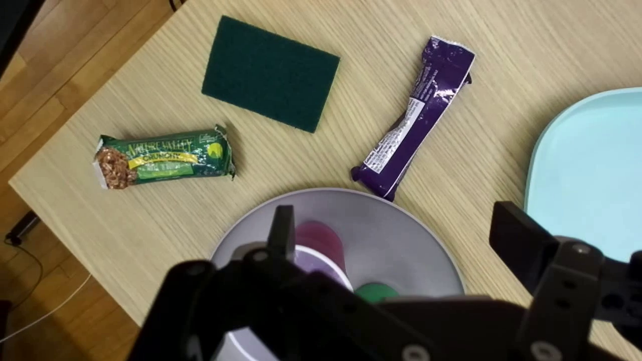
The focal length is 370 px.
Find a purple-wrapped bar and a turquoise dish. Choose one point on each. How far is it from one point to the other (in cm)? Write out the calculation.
Purple-wrapped bar: at (426, 111), depth ≈ 29.8 cm
Turquoise dish: at (592, 166), depth ≈ 32.3 cm
Gap in the image plane ≈ 15.9 cm
Depth gap = 32.3 - 29.8 = 2.5 cm
Straight-line distance = √(gap in the image plane² + depth gap²) = √(15.9² + 2.5²) = 16.1 cm
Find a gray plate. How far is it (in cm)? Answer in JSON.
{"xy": [386, 235], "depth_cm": 34.7}
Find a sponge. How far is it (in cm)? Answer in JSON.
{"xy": [271, 74], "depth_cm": 31.9}
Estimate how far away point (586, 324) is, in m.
0.08
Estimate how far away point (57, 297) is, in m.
1.30
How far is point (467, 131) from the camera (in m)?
0.33
